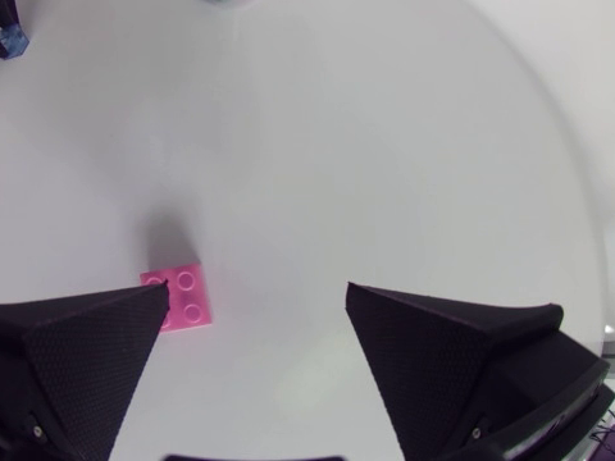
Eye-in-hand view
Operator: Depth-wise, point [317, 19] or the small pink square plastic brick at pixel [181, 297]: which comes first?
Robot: the small pink square plastic brick at pixel [181, 297]
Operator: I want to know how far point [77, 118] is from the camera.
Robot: 14.5 cm
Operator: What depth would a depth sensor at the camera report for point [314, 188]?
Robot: 17.9 cm
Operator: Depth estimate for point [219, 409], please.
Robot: 14.0 cm
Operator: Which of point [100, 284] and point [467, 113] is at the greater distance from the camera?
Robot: point [467, 113]
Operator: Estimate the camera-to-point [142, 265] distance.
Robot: 14.4 cm
